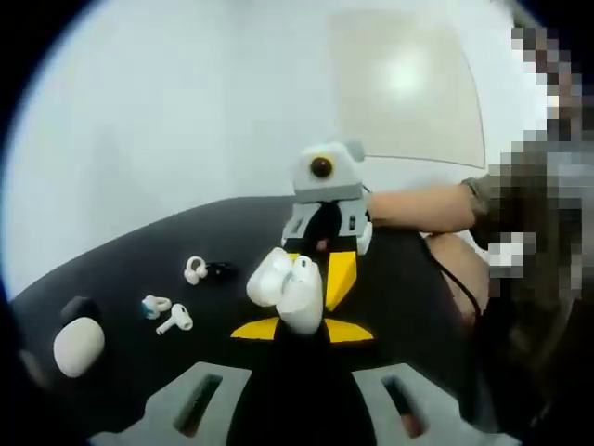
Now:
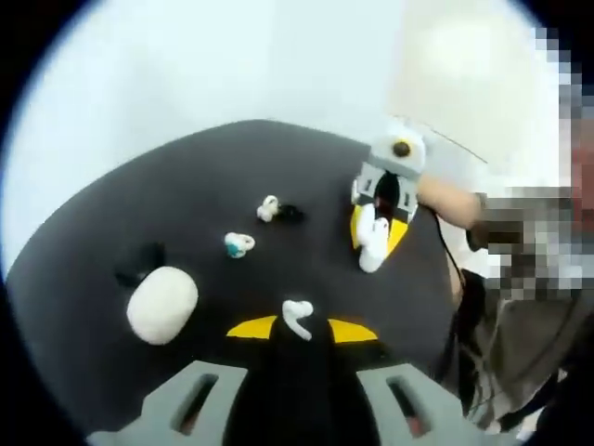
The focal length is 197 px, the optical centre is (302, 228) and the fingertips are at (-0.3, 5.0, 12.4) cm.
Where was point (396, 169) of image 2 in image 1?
[328, 194]
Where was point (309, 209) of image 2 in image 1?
[244, 266]
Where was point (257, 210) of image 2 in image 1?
[184, 273]
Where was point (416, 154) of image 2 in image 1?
[341, 166]
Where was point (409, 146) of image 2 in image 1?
[328, 159]
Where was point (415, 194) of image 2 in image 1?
[364, 213]
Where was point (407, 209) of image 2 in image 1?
[354, 233]
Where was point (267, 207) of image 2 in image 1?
[192, 269]
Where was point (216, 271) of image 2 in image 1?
[135, 333]
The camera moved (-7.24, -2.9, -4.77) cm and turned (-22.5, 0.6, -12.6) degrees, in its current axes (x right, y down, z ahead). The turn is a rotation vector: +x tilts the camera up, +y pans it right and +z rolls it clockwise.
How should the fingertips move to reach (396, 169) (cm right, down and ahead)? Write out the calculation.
In image 1: (328, 194)
Lens distortion: too large to triangulate
Depth by eye: about 23.6 cm
Right of the camera: about 12.7 cm
Down from the camera: about -7.9 cm
Offset = (right, down, depth) - fingertips = (12.7, -7.9, 23.6) - (-0.3, 5.0, 12.4) = (13.0, -12.9, 11.2) cm
Between the fingers? no
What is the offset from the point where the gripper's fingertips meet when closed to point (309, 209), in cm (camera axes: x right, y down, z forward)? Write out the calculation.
In image 1: (244, 266)
Lens distortion: small
With the camera's turn undone = (244, 266) rotated by (22.5, -0.6, 12.6) degrees = (243, 174)
Parallax in x = 243 - 309 = -66 px
Pixels from centre = 243 - 302 = -59 px
Depth = (focal length * move right - pixels from centre * move ahead) / parallax = (197 * (-7.24) - (-59) * (-4.77)) / (-66) = (-1426.28 - 281.43) / (-66) = -1707.71 / (-66) = 25.9 cm
Right of the camera = (x - centre x) * depth / focal length = (309 - 302) * 25.9 / 197 = 0.9 cm
Down from the camera = (y - centre y) * depth / focal length = (209 - 228) * 25.9 / 197 = -2.5 cm
Offset = (right, down, depth) - fingertips = (0.9, -2.5, 25.9) - (-0.3, 5.0, 12.4) = (1.2, -7.5, 13.5) cm
Between the fingers? no
